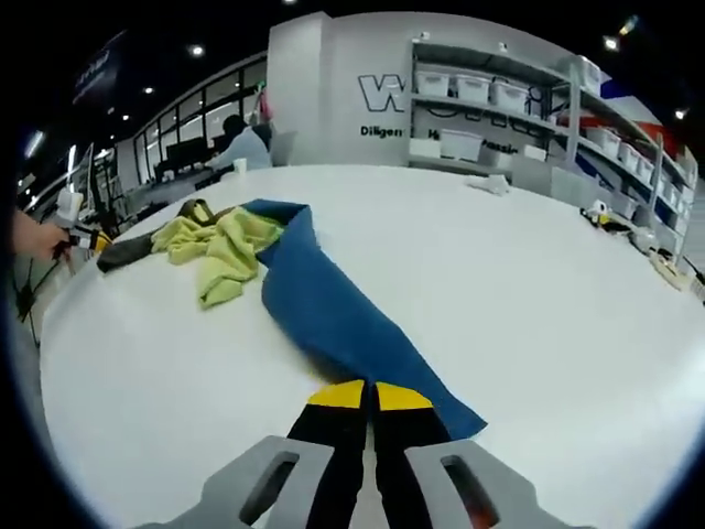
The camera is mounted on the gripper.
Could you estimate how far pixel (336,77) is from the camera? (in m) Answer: 1.898 m
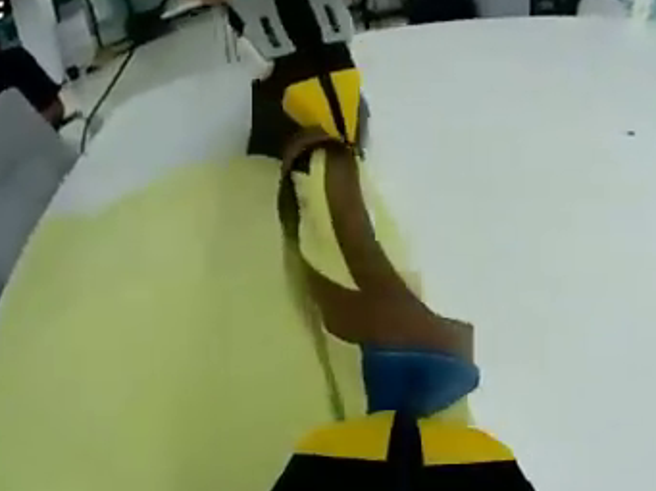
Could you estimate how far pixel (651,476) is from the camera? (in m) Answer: 0.105 m
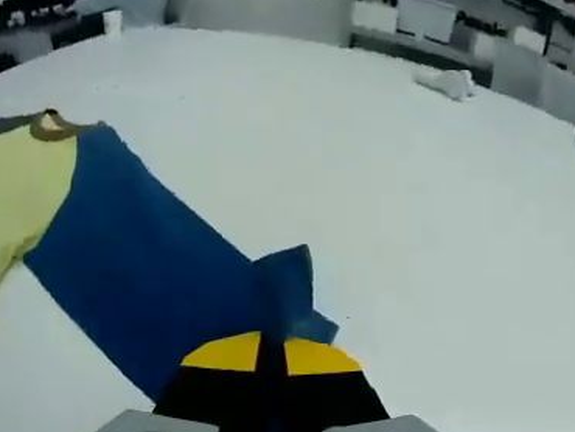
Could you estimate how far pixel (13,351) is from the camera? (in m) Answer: 0.141 m
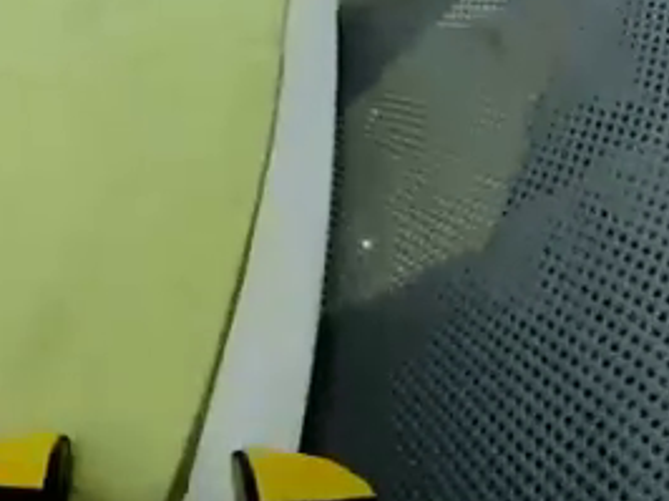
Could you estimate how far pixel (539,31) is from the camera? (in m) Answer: 0.153 m
